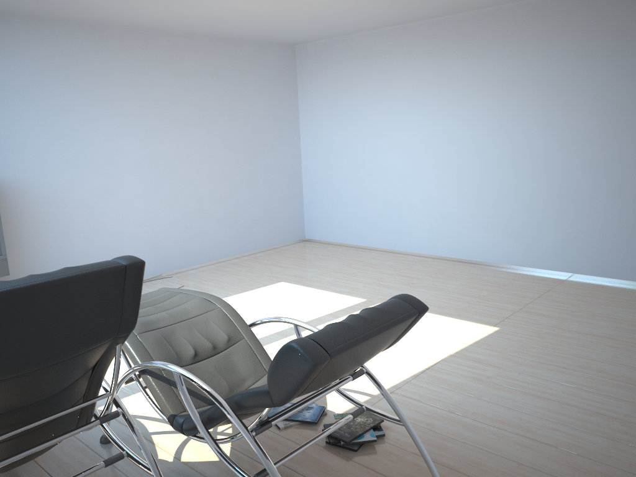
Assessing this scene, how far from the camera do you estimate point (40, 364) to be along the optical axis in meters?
1.90

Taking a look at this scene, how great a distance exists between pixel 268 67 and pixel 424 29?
2.27m

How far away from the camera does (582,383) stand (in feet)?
11.7

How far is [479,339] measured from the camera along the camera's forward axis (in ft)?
14.3

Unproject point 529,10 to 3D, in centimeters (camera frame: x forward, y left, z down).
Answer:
(582, -223, -241)

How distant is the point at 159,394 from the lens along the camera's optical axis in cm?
269

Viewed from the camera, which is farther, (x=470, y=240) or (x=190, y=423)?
(x=470, y=240)

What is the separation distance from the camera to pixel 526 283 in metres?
5.83

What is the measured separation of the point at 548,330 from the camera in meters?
4.49

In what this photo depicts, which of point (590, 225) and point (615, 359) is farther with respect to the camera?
point (590, 225)

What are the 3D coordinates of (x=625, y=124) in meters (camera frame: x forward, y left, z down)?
(5.40, -3.01, -1.12)

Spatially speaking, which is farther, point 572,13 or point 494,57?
point 494,57

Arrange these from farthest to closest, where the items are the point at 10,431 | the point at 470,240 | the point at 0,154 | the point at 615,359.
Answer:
the point at 470,240 > the point at 0,154 > the point at 615,359 > the point at 10,431

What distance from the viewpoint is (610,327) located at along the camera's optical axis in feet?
14.8

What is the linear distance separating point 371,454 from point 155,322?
4.51 ft

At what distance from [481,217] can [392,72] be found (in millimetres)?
2178

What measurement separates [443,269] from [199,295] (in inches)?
151

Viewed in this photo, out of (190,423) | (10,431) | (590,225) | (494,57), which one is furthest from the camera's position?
(494,57)

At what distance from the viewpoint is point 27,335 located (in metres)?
1.81

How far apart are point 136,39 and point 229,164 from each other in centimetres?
191

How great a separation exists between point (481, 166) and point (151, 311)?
4.53 m

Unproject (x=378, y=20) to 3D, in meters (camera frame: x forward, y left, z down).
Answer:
(6.52, -0.72, -2.58)

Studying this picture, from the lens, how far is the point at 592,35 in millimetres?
5456
